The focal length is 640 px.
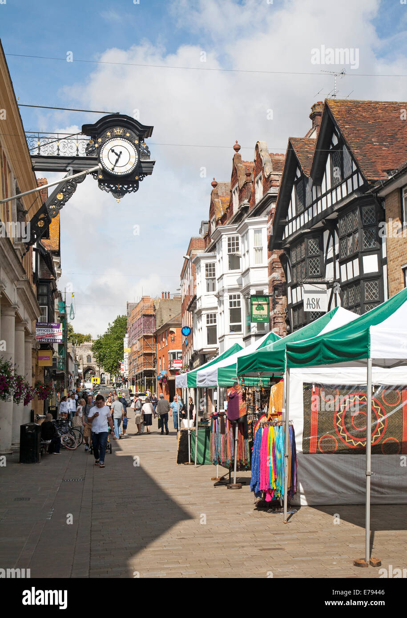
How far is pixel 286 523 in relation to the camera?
935 centimetres

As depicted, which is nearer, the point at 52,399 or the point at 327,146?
the point at 327,146

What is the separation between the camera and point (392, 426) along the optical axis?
1105 centimetres

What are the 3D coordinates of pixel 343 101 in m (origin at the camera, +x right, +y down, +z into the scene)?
(5.82, -8.65, 26.83)

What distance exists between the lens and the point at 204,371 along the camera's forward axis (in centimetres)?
1672

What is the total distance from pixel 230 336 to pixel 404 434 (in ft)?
98.0

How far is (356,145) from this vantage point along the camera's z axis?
2425cm

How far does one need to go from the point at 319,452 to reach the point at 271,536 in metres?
3.13

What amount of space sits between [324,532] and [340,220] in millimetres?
18159

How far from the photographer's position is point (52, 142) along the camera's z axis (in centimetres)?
2392

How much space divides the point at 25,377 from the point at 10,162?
8.59 metres

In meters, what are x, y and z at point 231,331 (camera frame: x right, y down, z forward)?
(1.79, 1.46, 41.03)

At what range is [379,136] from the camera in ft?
82.6

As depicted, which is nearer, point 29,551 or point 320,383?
point 29,551

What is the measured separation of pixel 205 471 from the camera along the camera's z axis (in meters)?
16.3

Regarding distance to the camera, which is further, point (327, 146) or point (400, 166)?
point (327, 146)

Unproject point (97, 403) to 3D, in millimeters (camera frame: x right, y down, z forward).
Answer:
(-2863, 2544, 17406)

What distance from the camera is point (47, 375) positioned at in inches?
1738

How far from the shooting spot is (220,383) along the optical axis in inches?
594

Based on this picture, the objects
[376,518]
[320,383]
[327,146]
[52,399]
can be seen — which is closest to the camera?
[376,518]

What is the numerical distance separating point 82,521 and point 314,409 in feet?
14.4

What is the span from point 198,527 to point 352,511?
286cm

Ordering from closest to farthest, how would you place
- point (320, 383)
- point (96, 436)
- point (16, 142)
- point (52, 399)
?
point (320, 383), point (96, 436), point (16, 142), point (52, 399)
